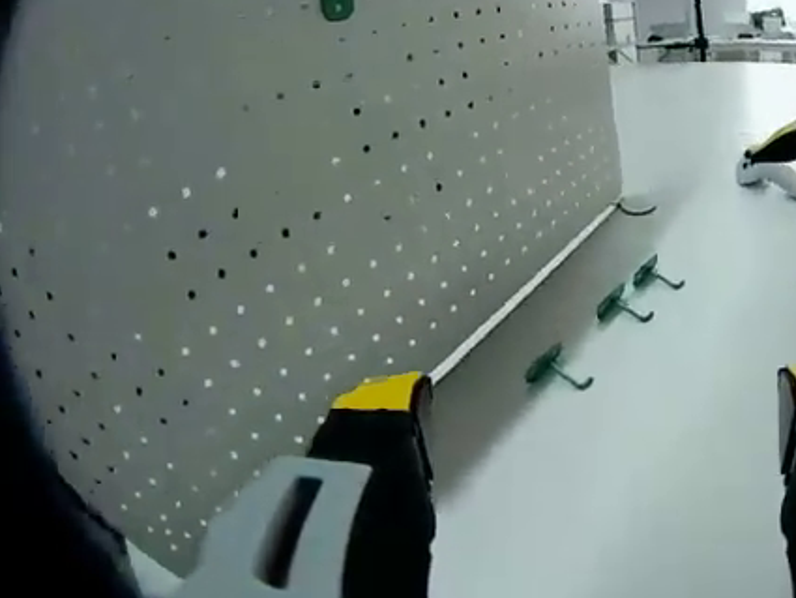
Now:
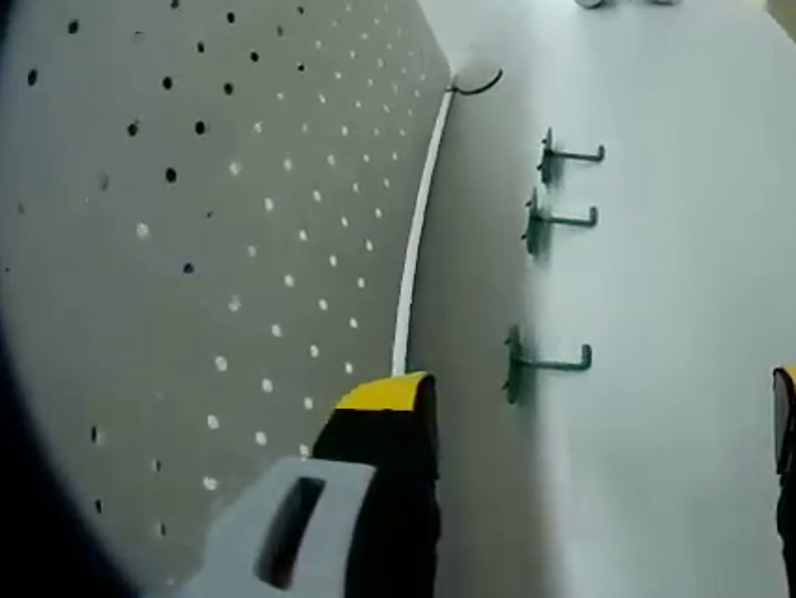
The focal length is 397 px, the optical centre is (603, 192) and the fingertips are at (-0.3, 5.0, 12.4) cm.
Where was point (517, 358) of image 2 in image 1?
[549, 362]
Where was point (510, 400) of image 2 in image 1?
[528, 380]
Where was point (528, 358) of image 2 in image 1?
[556, 365]
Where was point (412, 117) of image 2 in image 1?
[575, 210]
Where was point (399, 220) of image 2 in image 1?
[519, 274]
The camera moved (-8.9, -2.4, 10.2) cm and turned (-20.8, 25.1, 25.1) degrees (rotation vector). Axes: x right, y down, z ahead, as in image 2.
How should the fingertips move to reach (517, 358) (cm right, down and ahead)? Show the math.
In image 1: (549, 362)
Lens distortion: too large to triangulate
Estimated depth: about 19.8 cm
Right of the camera: about -4.6 cm
Down from the camera: about 9.0 cm
Offset = (right, down, depth) - fingertips = (-4.6, 9.0, 19.8) - (-0.3, 5.0, 12.4) = (-4.3, 4.0, 7.4) cm
Between the fingers? no
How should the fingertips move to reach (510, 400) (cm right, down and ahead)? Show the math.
In image 1: (528, 380)
Lens distortion: large, but it has little effect on this depth
With the camera's turn undone = (528, 380) rotated by (20.8, -25.1, -25.1) degrees = (410, 293)
Parallax in y = 293 - 400 = -107 px
Pixels from centre = 293 - 192 = 101 px
Depth = (focal length * move down - pixels from centre * move ahead) / parallax = (397 * (-2.4) - 101 * 10.2) / (-107) = (-952.8 - 1030.2) / (-107) = -1983 / (-107) = 18.5 cm
Right of the camera: about -4.9 cm
Down from the camera: about 11.0 cm
Offset = (right, down, depth) - fingertips = (-4.9, 11.0, 18.5) - (-0.3, 5.0, 12.4) = (-4.6, 6.0, 6.1) cm
Between the fingers? no
